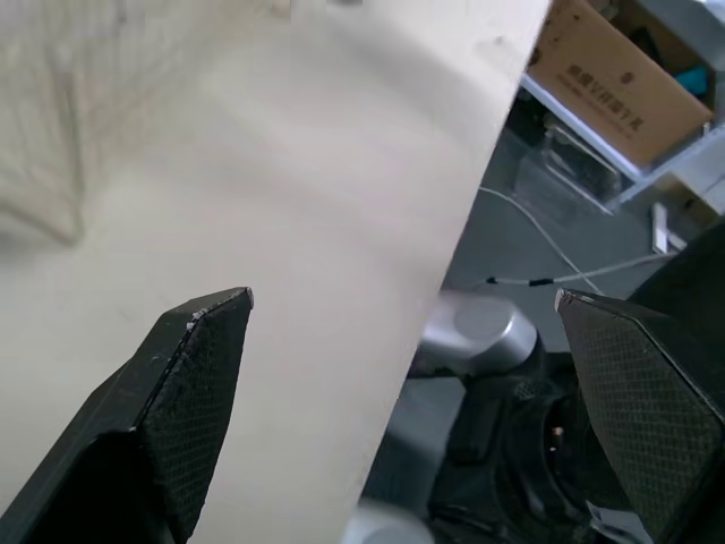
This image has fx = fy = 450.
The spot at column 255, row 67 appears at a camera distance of 0.312 m.
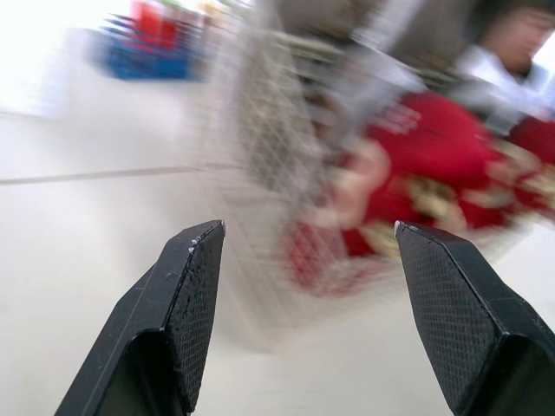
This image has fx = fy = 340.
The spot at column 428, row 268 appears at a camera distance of 0.081 m.
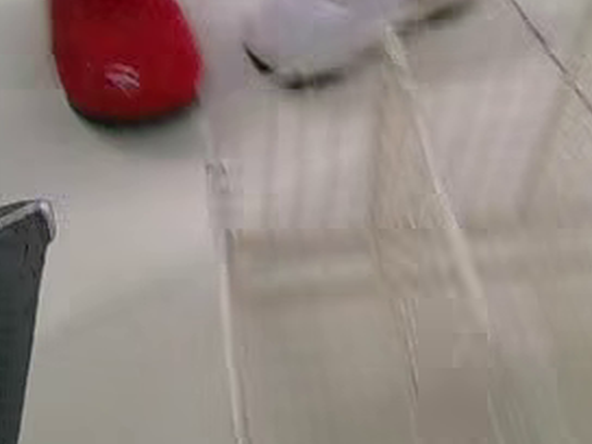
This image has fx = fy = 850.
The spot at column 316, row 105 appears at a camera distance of 0.457 m.
